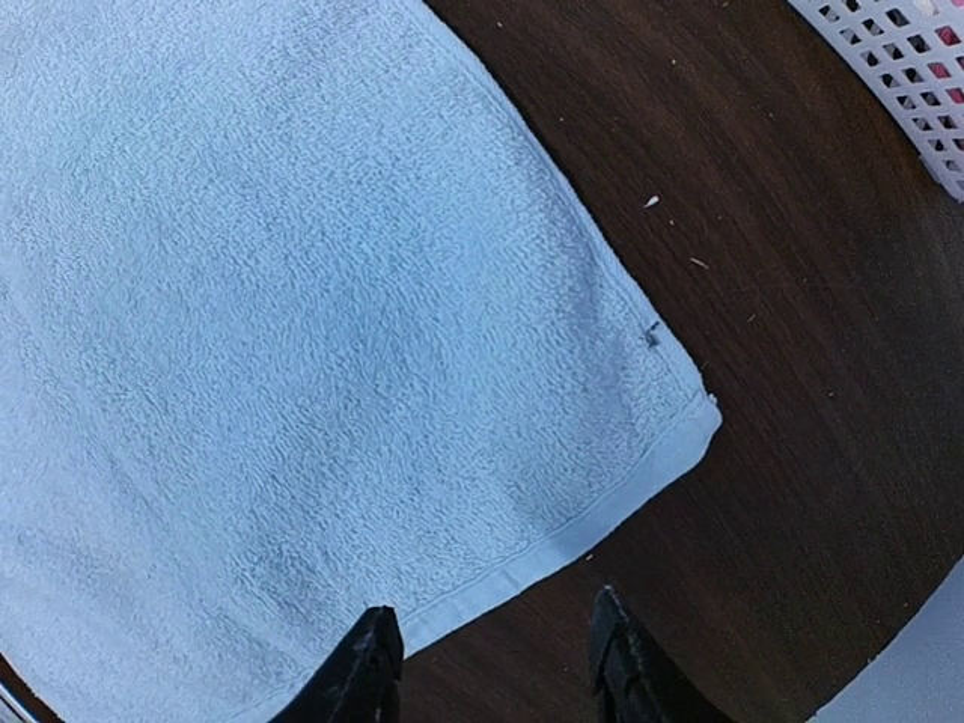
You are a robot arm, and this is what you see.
Query: I need the approach-axis distance from the fingertips to the towel seen at (336, 365).
Result: 6.5 cm
Query: How far away from the fingertips is the white basket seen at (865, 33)?
Result: 21.0 cm
Query: How much left-right adjustment before the fingers are lined up with the towel seen at (336, 365)?
Result: left: 4.5 cm
